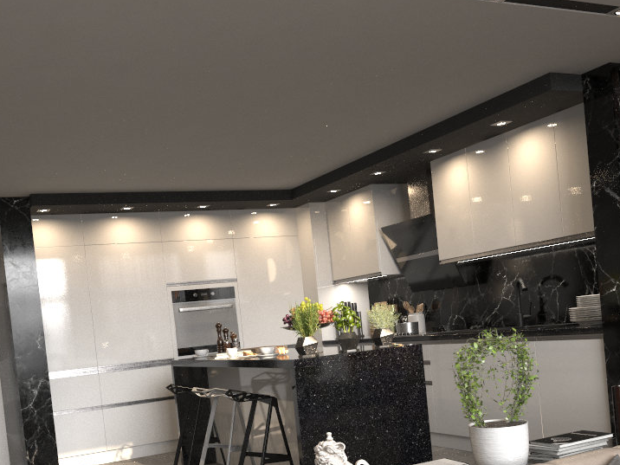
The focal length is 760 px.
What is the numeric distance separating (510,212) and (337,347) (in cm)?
156

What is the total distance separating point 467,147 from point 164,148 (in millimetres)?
2272

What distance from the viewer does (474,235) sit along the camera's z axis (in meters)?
5.88

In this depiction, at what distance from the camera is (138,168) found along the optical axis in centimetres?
586

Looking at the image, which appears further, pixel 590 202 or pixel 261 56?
pixel 590 202

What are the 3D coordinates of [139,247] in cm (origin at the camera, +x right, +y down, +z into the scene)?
(-161, 14, 716)

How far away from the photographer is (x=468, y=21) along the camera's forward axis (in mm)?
3696

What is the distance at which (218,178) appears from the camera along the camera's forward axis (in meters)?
6.59

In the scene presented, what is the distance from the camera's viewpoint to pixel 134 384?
22.7 feet

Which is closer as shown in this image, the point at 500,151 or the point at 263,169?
the point at 500,151

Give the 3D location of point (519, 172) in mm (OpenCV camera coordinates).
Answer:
(1449, -400, 5486)

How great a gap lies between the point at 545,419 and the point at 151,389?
3661mm

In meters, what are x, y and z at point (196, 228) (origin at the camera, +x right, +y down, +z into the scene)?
(-1.11, -0.04, 7.46)

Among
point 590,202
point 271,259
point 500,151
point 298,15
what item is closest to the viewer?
point 298,15

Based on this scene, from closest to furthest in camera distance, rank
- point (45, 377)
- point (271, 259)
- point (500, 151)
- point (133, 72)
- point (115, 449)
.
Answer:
point (133, 72)
point (500, 151)
point (45, 377)
point (115, 449)
point (271, 259)

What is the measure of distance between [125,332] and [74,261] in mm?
783

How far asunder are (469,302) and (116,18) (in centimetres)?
426

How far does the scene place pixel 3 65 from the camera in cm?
352

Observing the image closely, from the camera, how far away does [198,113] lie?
4.63 m

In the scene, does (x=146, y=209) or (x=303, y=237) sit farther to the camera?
(x=303, y=237)

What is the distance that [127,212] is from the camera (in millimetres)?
7163

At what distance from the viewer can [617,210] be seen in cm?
452

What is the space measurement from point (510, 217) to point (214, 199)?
2.79 m
